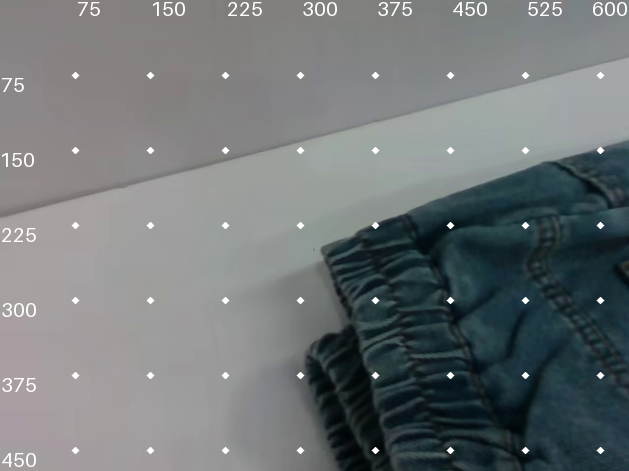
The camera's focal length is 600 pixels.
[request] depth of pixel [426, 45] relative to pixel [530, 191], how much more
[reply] 8 cm.
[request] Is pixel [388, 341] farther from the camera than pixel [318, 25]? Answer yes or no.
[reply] No.
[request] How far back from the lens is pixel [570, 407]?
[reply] 21 cm.
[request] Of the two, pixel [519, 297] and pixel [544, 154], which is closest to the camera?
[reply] Pixel [519, 297].
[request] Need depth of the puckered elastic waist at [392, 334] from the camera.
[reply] 22 cm.
